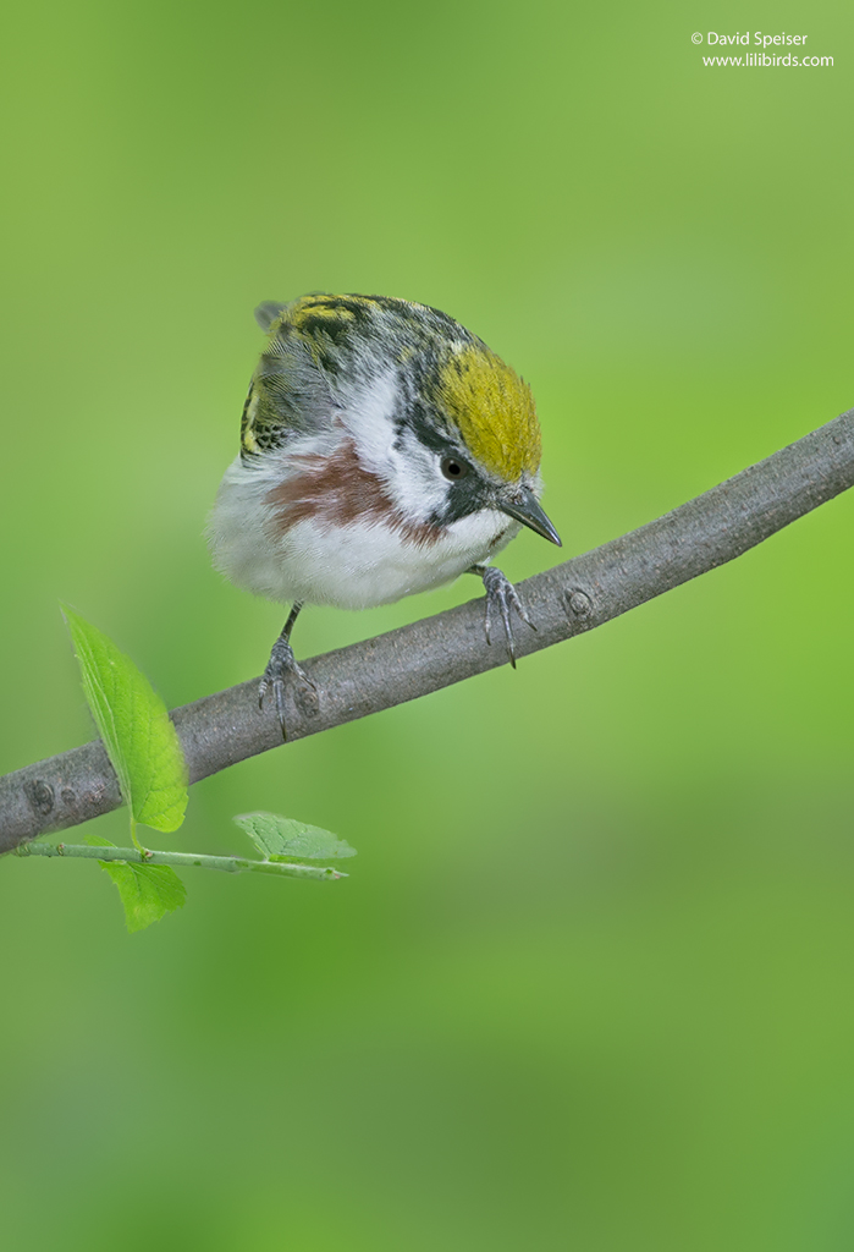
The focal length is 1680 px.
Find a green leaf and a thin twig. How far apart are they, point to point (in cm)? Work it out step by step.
Green leaf: pixel (132, 729), depth ≈ 27.5 cm
Thin twig: pixel (180, 861), depth ≈ 26.6 cm
Difference across the image ≈ 2.2 cm
Depth difference = 27.5 - 26.6 = 0.9 cm
Distance = sqrt(difference across the image^2 + depth difference^2) = sqrt(2.2^2 + 0.9^2) = 2.4 cm
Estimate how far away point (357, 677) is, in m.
0.37
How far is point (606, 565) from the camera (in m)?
0.36
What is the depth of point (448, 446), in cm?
38.1
